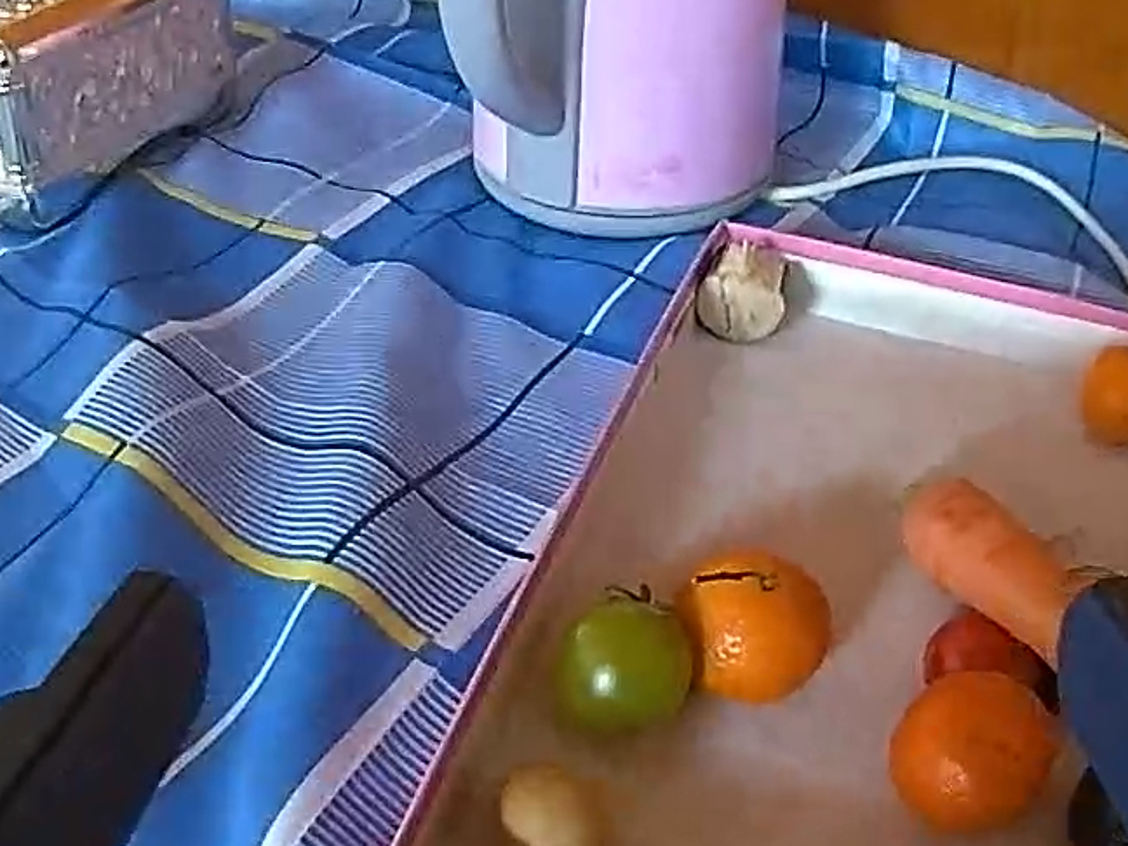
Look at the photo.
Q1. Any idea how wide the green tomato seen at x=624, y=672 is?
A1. approx. 0.032 meters

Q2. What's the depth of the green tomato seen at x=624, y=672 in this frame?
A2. approx. 0.233 meters

